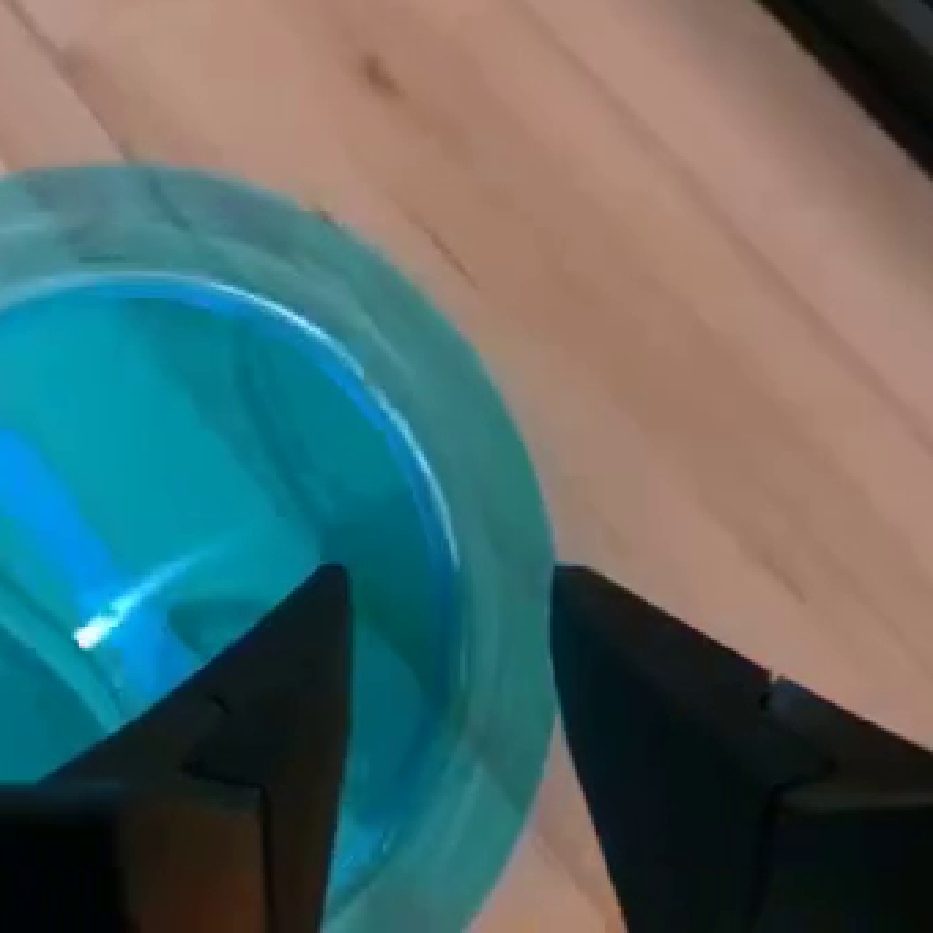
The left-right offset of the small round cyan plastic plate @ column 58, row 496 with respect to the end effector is 7 centimeters to the left.
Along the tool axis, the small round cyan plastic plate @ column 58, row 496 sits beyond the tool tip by 5 centimeters.
